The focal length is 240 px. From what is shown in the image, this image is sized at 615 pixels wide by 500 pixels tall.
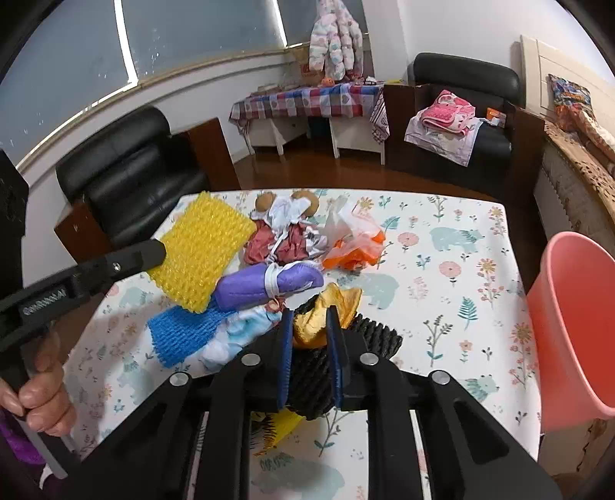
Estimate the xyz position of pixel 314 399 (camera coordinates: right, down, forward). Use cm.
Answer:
(0.3, 7.6, 10.7)

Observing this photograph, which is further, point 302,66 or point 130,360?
point 302,66

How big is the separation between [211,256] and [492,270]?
25.2cm

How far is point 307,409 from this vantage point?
0.104 meters

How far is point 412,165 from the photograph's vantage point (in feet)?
4.002

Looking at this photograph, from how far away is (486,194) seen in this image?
39.46 inches

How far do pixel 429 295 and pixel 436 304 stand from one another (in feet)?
0.036

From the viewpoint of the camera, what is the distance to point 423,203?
0.865 ft

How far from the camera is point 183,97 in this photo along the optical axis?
128.7 cm

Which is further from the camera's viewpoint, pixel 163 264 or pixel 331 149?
pixel 331 149

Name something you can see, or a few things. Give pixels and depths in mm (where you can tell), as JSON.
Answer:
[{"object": "orange plastic bag", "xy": [353, 246], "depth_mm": 197}, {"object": "blue net", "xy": [180, 334]}, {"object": "red wrapper", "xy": [294, 245], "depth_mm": 222}, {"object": "pink basin", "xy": [572, 327]}, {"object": "yellow foam net", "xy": [199, 253]}, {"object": "black foam net", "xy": [369, 339]}]

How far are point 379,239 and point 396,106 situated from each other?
1.210 meters

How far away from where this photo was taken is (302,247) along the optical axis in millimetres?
216

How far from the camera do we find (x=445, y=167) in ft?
3.535

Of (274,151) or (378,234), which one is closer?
(378,234)

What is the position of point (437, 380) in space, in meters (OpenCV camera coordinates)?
(0.043, 0.042, 0.062)

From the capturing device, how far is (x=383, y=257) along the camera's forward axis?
0.229 m

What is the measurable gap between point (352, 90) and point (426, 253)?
4.364ft
